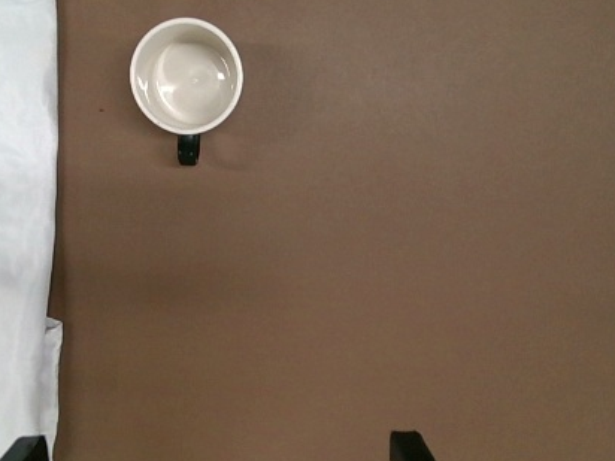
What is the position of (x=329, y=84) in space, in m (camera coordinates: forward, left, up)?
(0.575, -0.020, 0.145)

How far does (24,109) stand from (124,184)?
122mm

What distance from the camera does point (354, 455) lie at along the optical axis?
649 millimetres

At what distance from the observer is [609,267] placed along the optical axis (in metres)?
0.630

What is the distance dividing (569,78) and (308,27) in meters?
0.263

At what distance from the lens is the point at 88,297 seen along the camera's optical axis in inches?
23.45

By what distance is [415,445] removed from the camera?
140 millimetres

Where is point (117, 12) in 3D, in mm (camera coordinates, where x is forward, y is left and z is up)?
(548, 186, 213)

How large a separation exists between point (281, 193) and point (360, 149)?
0.298ft

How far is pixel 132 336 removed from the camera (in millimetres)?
606

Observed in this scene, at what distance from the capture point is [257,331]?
24.22 inches

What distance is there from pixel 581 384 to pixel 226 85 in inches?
19.53

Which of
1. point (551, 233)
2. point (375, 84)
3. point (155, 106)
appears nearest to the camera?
point (155, 106)

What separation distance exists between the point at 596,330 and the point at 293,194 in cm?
35.7

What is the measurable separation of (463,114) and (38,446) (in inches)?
20.98

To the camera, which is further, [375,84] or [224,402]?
[224,402]

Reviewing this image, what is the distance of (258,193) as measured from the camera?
589mm

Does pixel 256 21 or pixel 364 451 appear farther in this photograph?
pixel 364 451

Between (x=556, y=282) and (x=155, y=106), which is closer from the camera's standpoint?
(x=155, y=106)

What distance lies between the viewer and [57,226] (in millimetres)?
580

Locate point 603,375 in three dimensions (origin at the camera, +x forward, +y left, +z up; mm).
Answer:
(652, -321, -158)

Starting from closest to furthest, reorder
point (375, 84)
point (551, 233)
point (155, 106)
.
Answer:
point (155, 106) < point (375, 84) < point (551, 233)

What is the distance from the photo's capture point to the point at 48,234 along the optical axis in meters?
0.571
